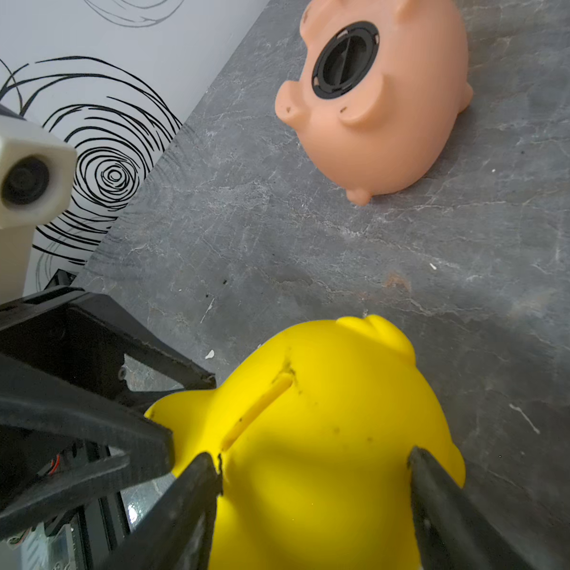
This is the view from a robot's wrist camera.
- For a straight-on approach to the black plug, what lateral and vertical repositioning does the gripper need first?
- 18 mm to the right, 114 mm up.
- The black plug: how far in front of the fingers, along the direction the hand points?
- About 154 mm.
